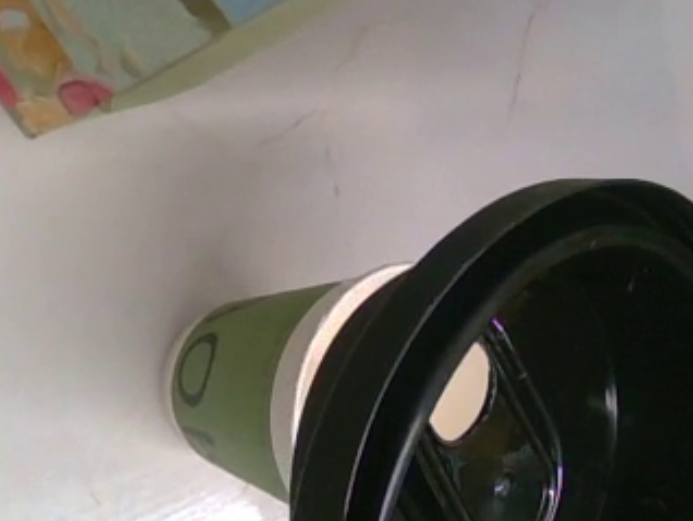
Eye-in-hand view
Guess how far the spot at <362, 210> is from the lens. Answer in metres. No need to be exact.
0.39 m

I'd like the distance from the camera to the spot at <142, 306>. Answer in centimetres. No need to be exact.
32 cm

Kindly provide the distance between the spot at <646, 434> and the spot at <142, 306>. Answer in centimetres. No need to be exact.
22 cm

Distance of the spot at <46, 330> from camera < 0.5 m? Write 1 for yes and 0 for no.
1

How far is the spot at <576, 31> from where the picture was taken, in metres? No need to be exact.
0.49 m

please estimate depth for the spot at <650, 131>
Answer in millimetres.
534 mm

